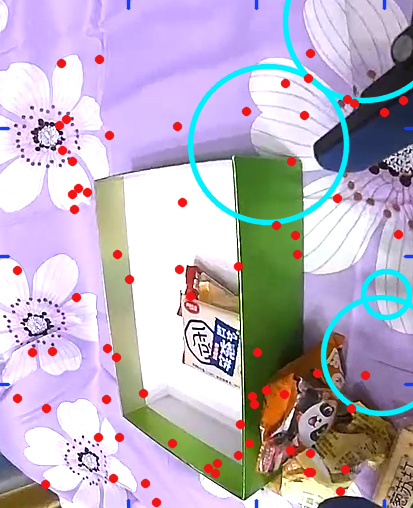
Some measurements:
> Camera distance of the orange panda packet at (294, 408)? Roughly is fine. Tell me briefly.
Approximately 23 centimetres.
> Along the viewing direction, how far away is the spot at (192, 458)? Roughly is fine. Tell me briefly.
Roughly 34 centimetres.
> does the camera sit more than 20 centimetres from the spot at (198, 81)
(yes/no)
Yes.
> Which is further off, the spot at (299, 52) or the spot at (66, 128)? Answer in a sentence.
The spot at (66, 128) is the farther one.
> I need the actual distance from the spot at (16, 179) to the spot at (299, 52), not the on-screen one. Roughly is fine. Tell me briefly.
Around 44 centimetres, point to point.
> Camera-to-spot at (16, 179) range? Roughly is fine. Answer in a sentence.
It's roughly 54 centimetres from the lens.
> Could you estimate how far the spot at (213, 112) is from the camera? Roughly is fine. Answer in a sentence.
It's 35 centimetres away.
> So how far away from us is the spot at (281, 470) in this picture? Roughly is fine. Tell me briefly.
Close to 31 centimetres.
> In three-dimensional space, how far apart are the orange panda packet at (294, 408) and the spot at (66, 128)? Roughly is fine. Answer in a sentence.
It's about 49 centimetres.
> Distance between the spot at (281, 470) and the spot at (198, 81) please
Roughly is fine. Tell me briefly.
About 36 centimetres.
